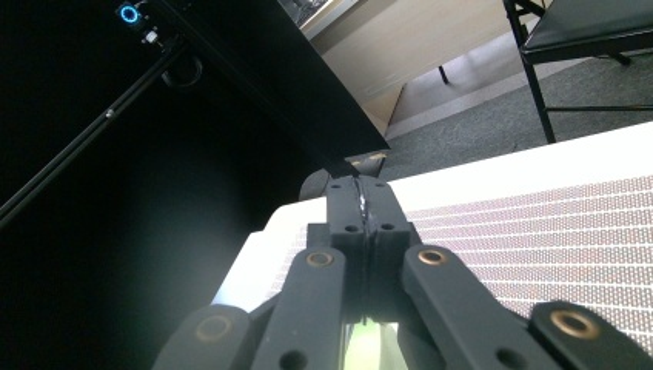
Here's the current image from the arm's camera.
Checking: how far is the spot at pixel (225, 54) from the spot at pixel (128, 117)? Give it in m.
Somewhere around 0.436 m.
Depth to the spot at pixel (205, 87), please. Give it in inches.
Roughly 56.8 in.
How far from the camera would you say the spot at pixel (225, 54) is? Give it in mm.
Roughly 1326 mm.
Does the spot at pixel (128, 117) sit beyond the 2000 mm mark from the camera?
No.
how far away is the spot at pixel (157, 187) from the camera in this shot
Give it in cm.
About 124.6 cm.
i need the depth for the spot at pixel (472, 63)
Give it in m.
Roughly 1.743 m.
